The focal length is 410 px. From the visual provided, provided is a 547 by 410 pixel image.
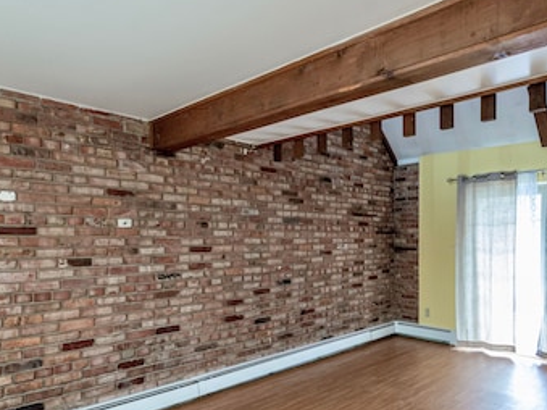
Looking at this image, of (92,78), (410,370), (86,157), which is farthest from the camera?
(410,370)

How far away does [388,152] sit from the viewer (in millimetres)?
5835

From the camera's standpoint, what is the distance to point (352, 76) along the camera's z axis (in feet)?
7.11

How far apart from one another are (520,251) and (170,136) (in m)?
3.91

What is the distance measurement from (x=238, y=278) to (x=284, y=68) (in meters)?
2.28

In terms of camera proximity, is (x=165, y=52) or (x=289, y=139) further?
(x=289, y=139)

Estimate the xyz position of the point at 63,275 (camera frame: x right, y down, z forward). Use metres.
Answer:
(-1.45, 0.53, 3.27)

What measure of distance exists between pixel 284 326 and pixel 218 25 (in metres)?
3.29

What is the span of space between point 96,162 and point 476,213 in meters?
4.08

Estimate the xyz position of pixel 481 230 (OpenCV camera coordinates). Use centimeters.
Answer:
(261, 30, 471)

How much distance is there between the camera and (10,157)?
3166 mm

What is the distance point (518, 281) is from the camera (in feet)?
14.2

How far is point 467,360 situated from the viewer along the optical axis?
424cm

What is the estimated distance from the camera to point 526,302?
4.24 metres

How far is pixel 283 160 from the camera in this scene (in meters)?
4.67

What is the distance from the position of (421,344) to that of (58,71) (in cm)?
473

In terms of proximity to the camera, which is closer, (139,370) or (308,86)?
(308,86)

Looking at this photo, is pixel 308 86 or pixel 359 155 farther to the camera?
pixel 359 155

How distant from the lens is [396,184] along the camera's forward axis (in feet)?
19.4

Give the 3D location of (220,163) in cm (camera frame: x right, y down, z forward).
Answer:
(-45, -37, 418)

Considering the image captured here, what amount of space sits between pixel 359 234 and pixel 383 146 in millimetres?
1369

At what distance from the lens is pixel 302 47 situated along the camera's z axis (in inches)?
91.1

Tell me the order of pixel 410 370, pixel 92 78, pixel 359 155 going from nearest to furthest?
1. pixel 92 78
2. pixel 410 370
3. pixel 359 155
